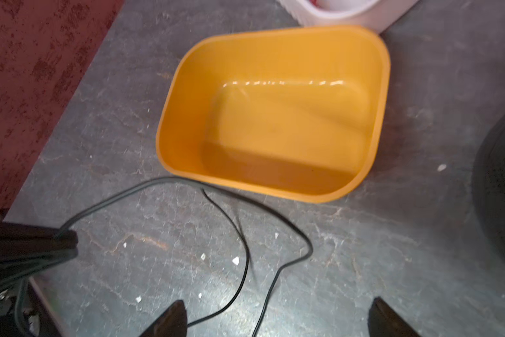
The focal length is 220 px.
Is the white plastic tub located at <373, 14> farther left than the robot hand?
Nope

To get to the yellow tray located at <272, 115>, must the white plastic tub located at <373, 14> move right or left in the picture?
Left

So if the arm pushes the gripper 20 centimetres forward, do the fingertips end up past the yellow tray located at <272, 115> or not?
Nope

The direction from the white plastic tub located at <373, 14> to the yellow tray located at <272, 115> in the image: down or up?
Down

